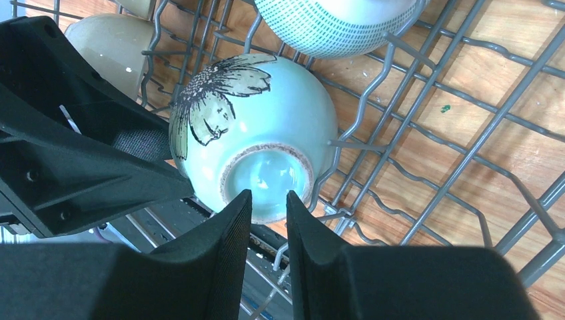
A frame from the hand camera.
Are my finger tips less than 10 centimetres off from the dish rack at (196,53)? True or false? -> false
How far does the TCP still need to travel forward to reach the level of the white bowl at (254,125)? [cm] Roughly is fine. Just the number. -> 3
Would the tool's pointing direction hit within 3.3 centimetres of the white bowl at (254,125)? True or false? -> true
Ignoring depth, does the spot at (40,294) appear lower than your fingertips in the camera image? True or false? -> true
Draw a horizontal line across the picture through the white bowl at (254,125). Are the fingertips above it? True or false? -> false
